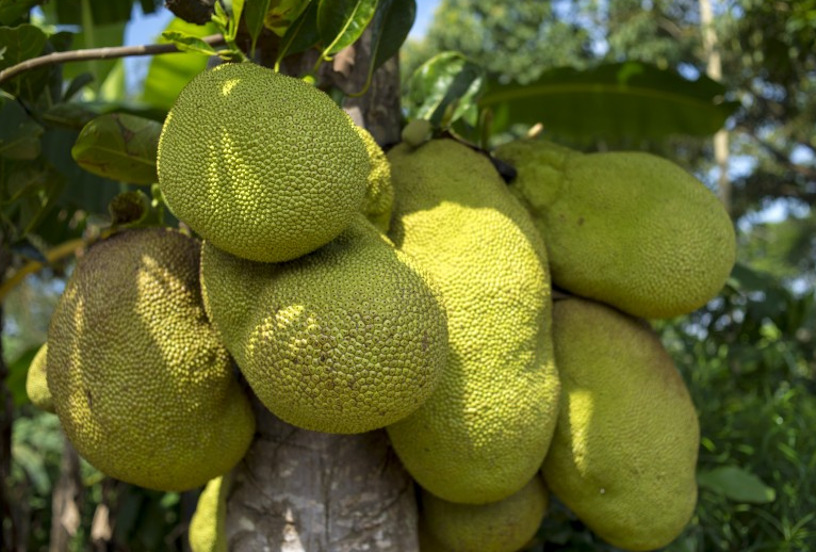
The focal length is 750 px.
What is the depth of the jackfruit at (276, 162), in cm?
84.4
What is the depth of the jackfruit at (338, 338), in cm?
86.6
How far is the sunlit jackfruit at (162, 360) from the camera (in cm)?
102.2
